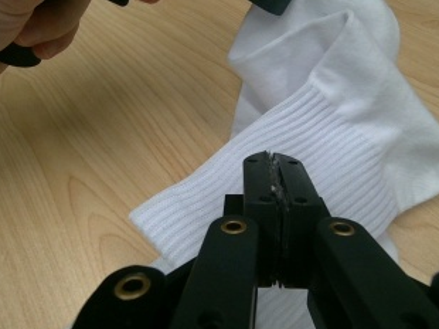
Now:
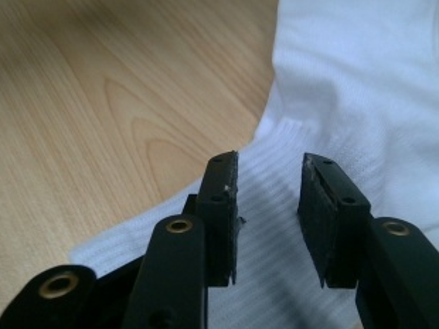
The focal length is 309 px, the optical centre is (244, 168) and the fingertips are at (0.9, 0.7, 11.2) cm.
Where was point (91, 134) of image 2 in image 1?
[53, 230]
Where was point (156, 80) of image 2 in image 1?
[112, 176]
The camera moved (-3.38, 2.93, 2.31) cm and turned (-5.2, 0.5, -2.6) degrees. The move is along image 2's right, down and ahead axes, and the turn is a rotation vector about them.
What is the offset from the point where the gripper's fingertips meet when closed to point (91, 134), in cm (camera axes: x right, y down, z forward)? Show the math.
In image 1: (53, 230)
Lens distortion: small
Corrected for the turn = (53, 230) rotated by (5.2, -0.5, 2.6) degrees = (50, 193)
Parallax in y = 193 - 134 = 59 px
Pixels from centre = 193 - 168 = 25 px
Depth = (focal length * move down - pixels from centre * move ahead) / parallax = (309 * 2.93 - 25 * 2.31) / 59 = (905.37 - 57.75) / 59 = 847.62 / 59 = 14.4 cm
Right of the camera = (x - centre x) * depth / focal length = (91 - 244) * 14.4 / 309 = -7.1 cm
Down from the camera = (y - centre y) * depth / focal length = (134 - 168) * 14.4 / 309 = -1.6 cm
Offset = (right, down, depth) - fingertips = (-7.1, -1.6, 14.4) - (0.9, 0.7, 11.2) = (-8.0, -2.3, 3.2) cm
Would the fingertips close on that exact spot? no
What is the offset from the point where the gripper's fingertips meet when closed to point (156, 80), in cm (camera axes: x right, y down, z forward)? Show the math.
In image 1: (112, 176)
Lens distortion: small
Corrected for the turn = (112, 176) rotated by (5.2, -0.5, 2.6) degrees = (109, 142)
Parallax in y = 142 - 80 = 62 px
Pixels from centre = 142 - 168 = -26 px
Depth = (focal length * move down - pixels from centre * move ahead) / parallax = (309 * 2.93 - (-26) * 2.31) / 62 = (905.37 - (-60.06)) / 62 = 965.43 / 62 = 15.6 cm
Right of the camera = (x - centre x) * depth / focal length = (156 - 244) * 15.6 / 309 = -4.4 cm
Down from the camera = (y - centre y) * depth / focal length = (80 - 168) * 15.6 / 309 = -4.4 cm
Offset = (right, down, depth) - fingertips = (-4.4, -4.4, 15.6) - (0.9, 0.7, 11.2) = (-5.3, -5.1, 4.4) cm
Would the fingertips close on that exact spot? no
